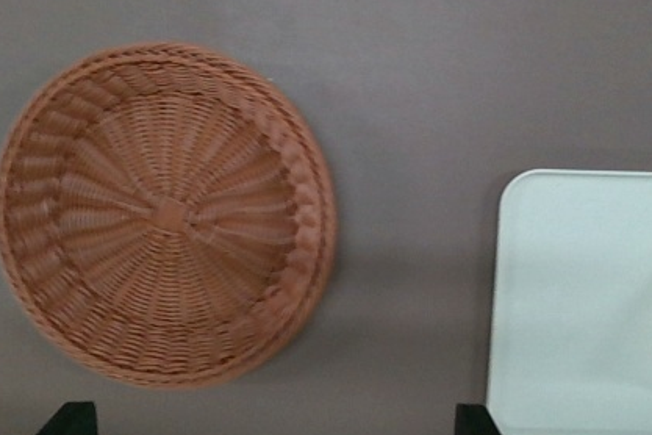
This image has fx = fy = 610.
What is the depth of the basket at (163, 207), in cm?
51.2
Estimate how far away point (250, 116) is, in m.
0.521
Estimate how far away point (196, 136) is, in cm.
53.2
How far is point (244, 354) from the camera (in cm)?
51.6
